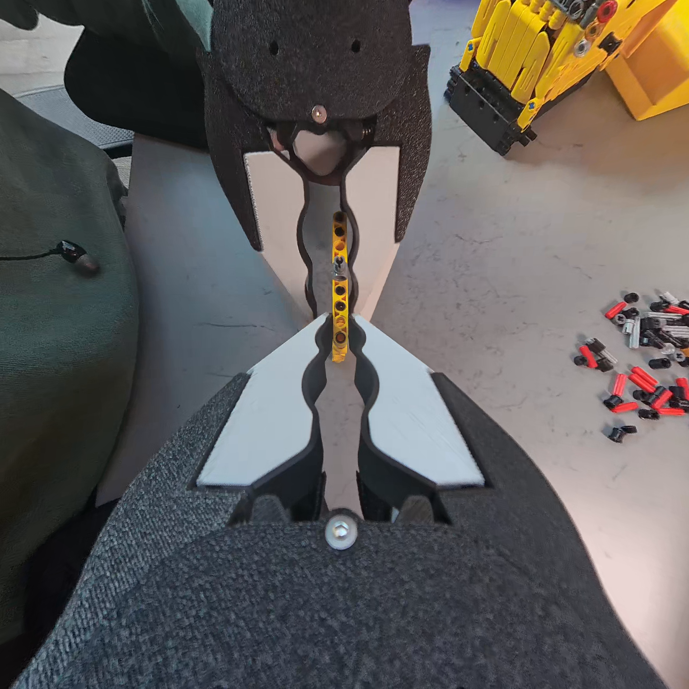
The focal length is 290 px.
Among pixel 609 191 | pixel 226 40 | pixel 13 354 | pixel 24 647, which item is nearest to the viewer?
pixel 226 40

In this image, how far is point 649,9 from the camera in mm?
169

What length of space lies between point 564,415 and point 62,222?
0.353 meters

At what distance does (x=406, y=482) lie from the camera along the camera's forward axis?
6.6 centimetres

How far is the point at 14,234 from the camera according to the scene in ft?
0.511

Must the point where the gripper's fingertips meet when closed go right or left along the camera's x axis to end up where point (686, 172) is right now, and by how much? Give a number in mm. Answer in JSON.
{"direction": "right", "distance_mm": 275}

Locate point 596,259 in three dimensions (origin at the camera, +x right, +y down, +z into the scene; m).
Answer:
(0.192, -0.064, 0.221)

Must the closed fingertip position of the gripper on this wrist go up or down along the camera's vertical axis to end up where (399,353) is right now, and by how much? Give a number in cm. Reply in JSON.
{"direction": "down", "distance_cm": 1.8}

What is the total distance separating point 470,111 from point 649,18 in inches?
4.36

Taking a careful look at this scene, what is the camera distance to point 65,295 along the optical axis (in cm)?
16.7

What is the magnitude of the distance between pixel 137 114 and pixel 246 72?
198mm

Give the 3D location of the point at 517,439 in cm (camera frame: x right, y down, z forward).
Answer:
(11.9, 6.5, 19.8)

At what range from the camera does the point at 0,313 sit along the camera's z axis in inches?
5.53

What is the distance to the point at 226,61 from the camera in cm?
10.8

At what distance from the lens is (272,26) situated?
0.104m

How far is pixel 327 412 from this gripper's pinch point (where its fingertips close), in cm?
8.1

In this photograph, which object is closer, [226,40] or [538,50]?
[226,40]

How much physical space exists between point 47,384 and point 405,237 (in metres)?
0.239

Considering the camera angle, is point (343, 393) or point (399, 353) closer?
point (399, 353)

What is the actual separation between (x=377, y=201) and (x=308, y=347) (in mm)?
79

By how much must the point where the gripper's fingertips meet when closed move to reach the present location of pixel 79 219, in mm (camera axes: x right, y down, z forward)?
(-174, -67, 37)

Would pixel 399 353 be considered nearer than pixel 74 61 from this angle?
Yes

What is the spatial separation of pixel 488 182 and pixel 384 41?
0.535 feet

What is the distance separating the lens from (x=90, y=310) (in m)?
0.173

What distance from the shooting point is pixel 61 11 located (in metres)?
0.189

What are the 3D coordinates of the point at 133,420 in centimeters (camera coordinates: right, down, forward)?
(-14.9, 5.4, 20.4)

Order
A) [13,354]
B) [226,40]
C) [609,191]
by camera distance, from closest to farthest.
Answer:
[226,40] < [13,354] < [609,191]
